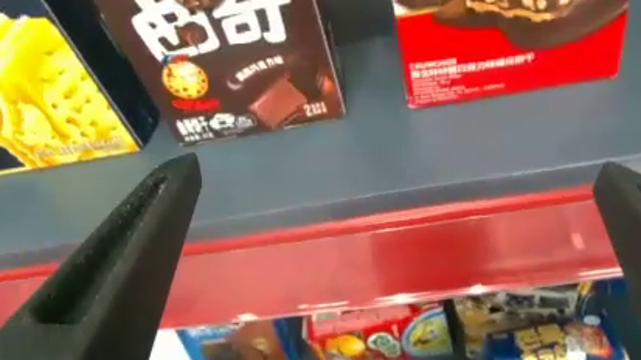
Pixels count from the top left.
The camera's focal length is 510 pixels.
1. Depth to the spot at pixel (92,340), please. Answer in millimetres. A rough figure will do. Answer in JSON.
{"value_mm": 76}
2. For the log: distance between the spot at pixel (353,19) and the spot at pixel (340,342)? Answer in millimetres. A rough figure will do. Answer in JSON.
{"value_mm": 366}
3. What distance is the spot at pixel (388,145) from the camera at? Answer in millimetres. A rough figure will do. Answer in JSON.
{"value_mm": 245}
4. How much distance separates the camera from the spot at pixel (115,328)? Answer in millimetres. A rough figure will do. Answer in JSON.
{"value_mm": 84}
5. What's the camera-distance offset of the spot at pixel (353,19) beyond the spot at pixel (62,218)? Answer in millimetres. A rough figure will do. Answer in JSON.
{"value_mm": 62}
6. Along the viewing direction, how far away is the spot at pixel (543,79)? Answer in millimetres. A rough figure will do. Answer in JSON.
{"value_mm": 237}
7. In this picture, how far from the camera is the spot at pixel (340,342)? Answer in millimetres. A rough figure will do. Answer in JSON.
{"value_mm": 563}
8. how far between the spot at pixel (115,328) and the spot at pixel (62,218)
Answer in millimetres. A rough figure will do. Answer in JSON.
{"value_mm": 215}
